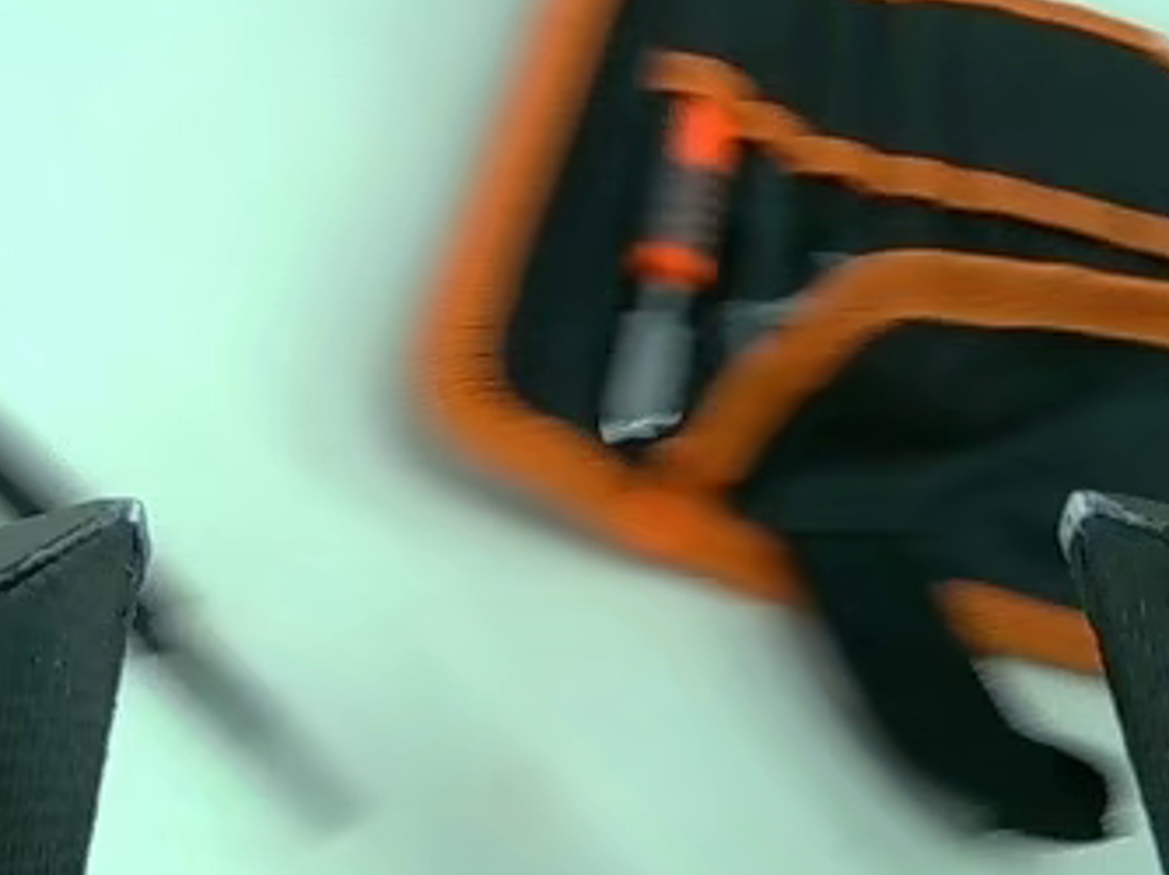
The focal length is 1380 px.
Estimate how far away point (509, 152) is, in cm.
21.8
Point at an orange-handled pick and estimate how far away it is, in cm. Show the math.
Location: (677, 253)
Edges: (626, 265), (712, 281)
Apparent size = √((712 − 626)² + (281 − 265)²) = 87 px
True size ≈ 1.4 cm
Distance from the camera = focal length × true size / apparent size = 1380 × 1.4 / 87 = 22.2 cm
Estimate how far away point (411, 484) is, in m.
0.20
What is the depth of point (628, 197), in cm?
22.5
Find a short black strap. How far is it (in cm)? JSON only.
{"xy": [908, 673], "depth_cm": 18.3}
